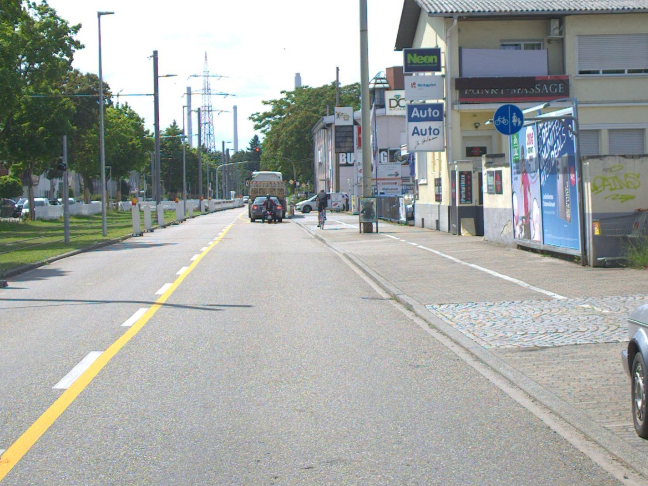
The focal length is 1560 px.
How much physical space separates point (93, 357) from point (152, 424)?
4111 millimetres

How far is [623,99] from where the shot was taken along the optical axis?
51104 millimetres

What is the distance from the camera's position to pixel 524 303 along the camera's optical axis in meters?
20.5

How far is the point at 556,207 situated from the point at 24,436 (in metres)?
24.8

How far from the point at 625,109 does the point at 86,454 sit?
4379cm

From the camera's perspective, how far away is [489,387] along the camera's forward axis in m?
12.6

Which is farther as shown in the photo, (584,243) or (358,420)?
(584,243)

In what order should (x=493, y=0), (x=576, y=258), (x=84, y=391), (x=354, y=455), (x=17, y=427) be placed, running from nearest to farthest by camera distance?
(x=354, y=455) → (x=17, y=427) → (x=84, y=391) → (x=576, y=258) → (x=493, y=0)

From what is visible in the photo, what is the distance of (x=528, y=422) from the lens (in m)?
10.6

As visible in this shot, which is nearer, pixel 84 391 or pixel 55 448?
pixel 55 448

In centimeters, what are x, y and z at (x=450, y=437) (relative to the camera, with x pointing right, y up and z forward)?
(80, -123, 995)

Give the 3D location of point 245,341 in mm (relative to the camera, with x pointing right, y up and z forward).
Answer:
(-802, -1007, 15971)

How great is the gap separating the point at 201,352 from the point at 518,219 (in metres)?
25.0

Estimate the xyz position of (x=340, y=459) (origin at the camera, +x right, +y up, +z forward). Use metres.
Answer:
(0.09, -1.26, 9.15)

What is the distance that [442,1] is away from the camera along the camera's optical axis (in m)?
50.5

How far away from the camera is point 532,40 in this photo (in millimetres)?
50941

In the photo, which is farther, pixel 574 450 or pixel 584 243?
pixel 584 243

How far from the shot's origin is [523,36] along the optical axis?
52362 millimetres

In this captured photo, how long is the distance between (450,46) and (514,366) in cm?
3818

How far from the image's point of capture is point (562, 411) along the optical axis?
36.8ft

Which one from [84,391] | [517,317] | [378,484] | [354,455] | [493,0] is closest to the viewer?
[378,484]

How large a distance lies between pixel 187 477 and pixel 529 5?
43.4 metres

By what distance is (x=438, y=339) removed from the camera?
1654 cm
